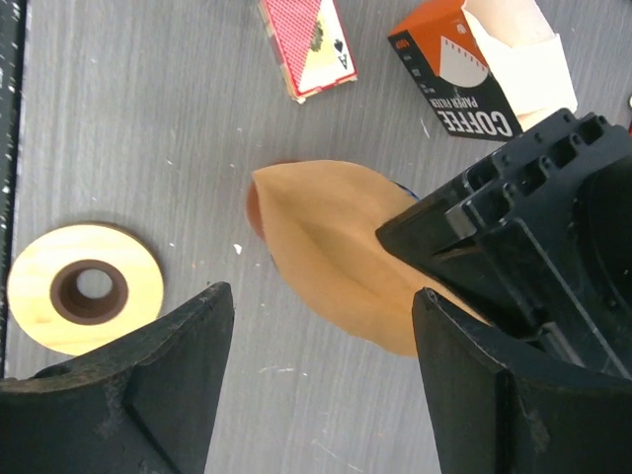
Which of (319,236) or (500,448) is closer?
(500,448)

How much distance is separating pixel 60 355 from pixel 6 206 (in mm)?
143

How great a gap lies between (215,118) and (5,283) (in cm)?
23.4

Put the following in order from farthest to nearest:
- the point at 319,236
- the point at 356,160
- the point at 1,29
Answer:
the point at 356,160, the point at 1,29, the point at 319,236

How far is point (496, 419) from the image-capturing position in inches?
2.90

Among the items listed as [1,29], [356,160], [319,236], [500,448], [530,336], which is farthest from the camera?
[356,160]

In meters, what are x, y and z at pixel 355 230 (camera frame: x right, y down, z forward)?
(0.020, -0.003, 0.209)

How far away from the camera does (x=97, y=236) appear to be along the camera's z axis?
1.211ft

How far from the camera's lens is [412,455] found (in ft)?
1.887

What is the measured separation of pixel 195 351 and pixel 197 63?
342 millimetres

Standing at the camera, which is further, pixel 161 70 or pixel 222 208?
pixel 222 208

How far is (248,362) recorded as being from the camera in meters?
0.468

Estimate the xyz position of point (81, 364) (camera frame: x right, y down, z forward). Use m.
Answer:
(-0.044, 0.024, 0.080)

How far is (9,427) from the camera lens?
51mm

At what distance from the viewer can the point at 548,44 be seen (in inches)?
13.57

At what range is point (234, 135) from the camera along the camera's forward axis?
0.410m

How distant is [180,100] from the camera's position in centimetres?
38.8

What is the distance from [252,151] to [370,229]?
0.241 meters

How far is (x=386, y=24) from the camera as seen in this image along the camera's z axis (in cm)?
43.1

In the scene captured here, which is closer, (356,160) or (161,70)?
(161,70)

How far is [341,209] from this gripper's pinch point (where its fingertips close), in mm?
65

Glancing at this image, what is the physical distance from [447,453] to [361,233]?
11.9cm

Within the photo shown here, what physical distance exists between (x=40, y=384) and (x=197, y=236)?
36.8 centimetres

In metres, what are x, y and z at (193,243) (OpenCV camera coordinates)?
(-0.119, 0.006, 0.420)

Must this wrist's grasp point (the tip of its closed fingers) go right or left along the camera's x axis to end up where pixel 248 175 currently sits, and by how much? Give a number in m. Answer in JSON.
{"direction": "left", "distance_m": 0.068}

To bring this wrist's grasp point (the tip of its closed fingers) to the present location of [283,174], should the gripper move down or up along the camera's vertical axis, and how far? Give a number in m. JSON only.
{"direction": "up", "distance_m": 0.049}

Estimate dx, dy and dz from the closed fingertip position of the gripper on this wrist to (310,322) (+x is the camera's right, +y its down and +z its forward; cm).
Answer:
(-0.8, 7.6, 33.1)
